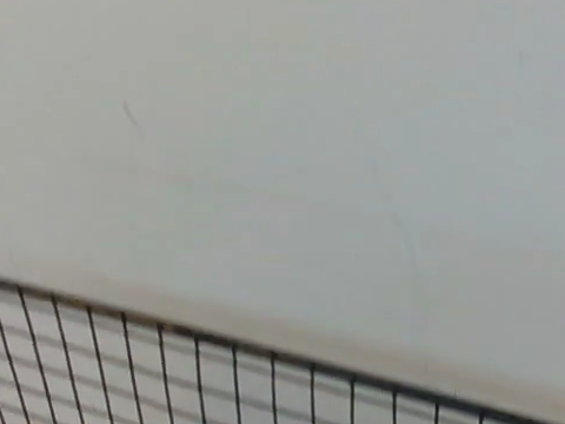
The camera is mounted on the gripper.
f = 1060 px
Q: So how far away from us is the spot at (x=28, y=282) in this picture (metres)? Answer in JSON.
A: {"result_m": 0.569}
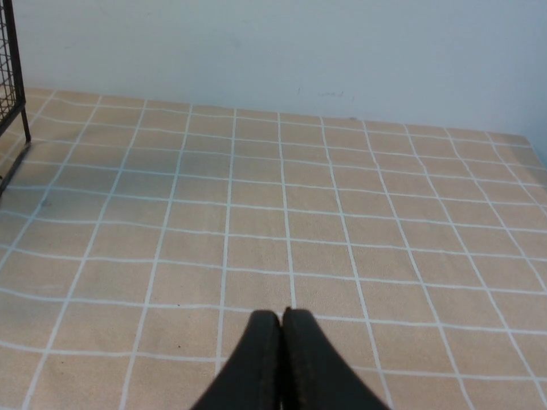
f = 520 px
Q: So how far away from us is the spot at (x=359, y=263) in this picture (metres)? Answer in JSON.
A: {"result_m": 0.387}
